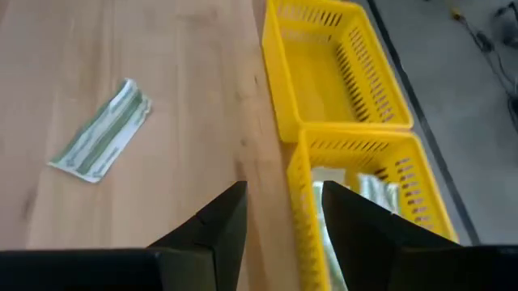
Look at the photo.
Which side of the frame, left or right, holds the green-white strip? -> left
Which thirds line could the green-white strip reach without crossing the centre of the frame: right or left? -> left
